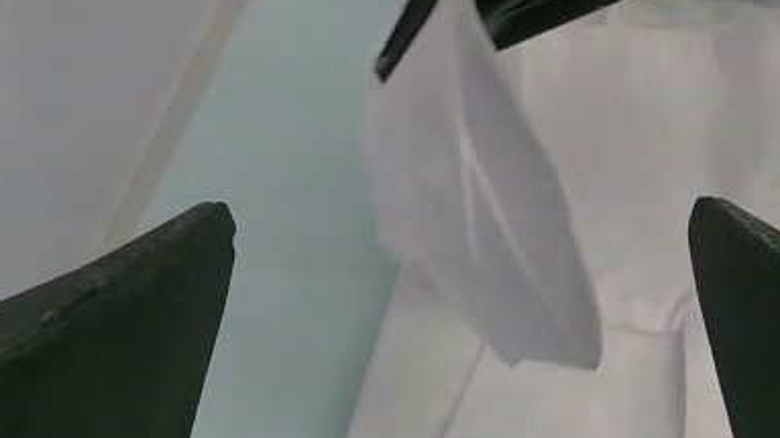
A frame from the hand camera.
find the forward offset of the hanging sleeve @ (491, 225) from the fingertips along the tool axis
Approximately 0.012 m.
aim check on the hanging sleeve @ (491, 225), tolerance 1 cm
No
